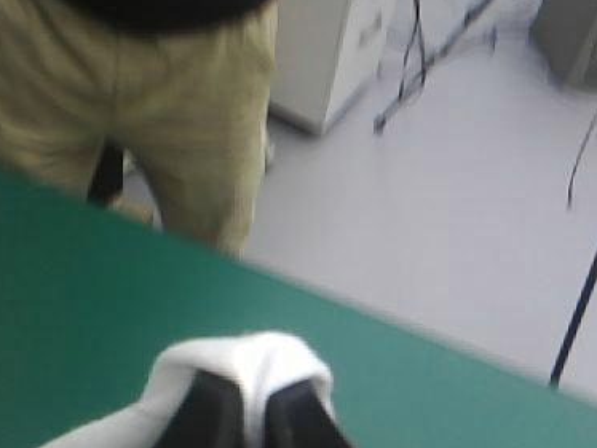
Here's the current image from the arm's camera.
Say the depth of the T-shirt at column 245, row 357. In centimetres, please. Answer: About 11.6 centimetres.
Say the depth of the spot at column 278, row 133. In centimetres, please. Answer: About 199.7 centimetres.
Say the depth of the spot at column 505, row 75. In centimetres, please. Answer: About 235.9 centimetres.
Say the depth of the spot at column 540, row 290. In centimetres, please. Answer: About 175.5 centimetres.
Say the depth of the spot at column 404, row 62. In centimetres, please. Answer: About 233.8 centimetres.
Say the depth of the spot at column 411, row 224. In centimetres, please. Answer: About 183.4 centimetres.
